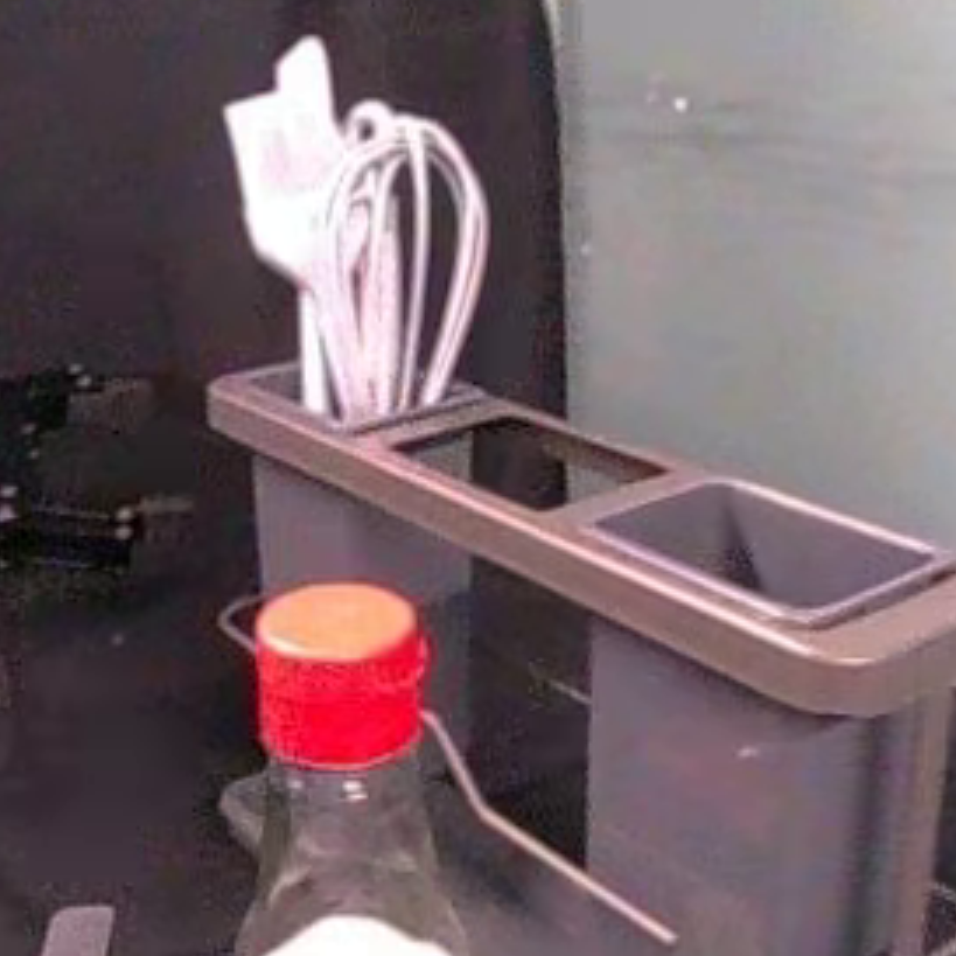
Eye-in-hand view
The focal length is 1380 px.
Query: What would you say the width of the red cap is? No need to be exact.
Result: The width of the red cap is 1 in.
